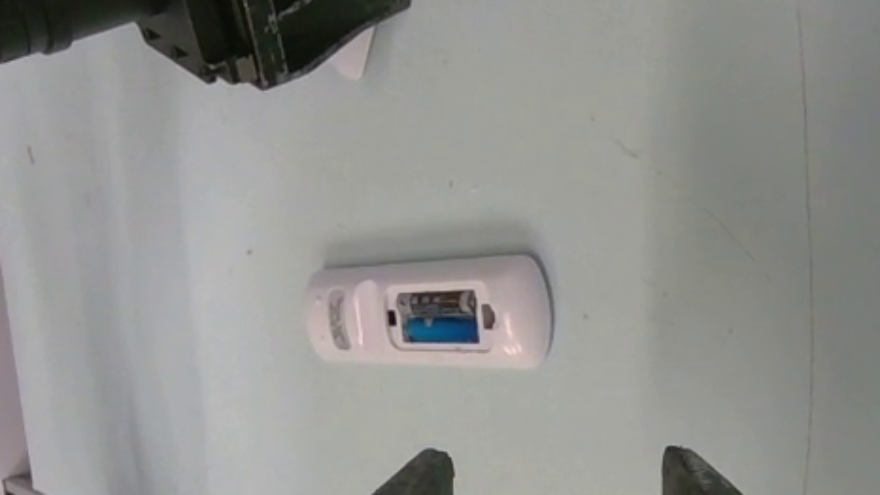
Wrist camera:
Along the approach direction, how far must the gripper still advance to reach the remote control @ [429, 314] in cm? 15.0cm
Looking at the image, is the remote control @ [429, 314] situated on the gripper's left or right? left
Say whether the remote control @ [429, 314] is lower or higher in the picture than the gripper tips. higher
